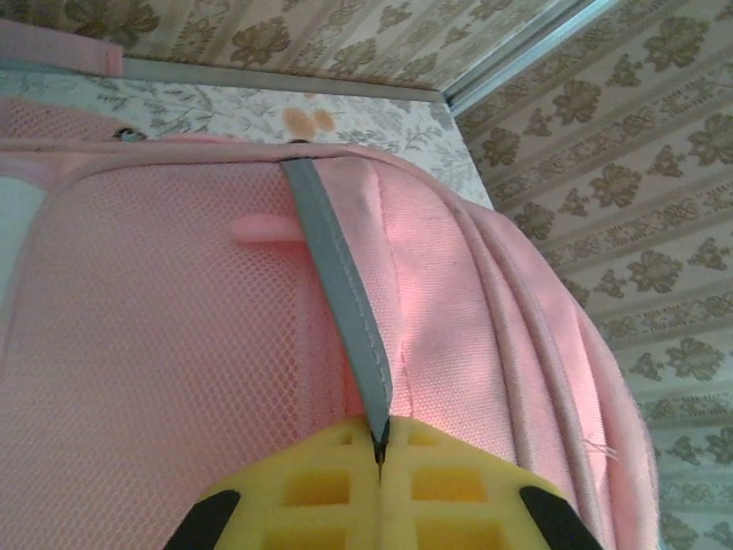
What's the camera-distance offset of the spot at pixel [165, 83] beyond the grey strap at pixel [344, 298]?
~29.3 centimetres
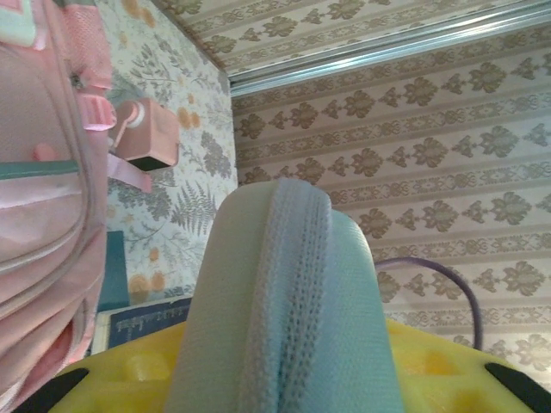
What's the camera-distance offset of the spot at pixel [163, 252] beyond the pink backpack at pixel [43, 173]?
~26.6 centimetres
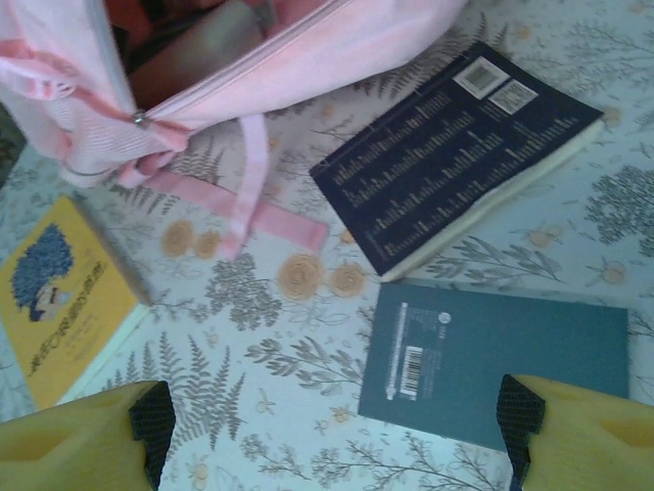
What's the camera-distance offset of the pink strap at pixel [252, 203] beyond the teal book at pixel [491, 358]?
~11.2 centimetres
